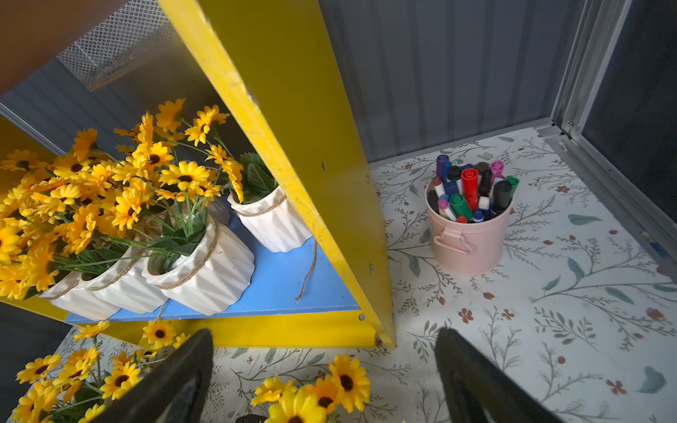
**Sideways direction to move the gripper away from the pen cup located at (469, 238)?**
Left

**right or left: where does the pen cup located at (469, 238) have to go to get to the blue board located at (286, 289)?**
Left

